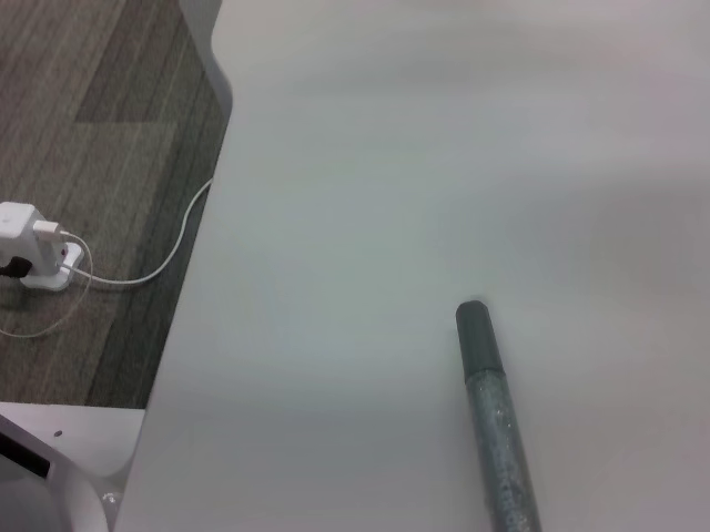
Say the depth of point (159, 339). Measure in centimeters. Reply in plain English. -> Its depth is about 115.1 cm.
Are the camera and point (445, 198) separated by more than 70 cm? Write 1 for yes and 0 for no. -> 0
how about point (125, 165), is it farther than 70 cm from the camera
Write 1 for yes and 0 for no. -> 1
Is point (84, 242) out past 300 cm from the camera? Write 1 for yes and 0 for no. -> 0
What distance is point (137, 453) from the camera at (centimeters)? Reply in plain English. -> Roughly 25.4 cm from the viewpoint.
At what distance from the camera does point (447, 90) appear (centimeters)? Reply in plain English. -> Close to 34.1 cm.
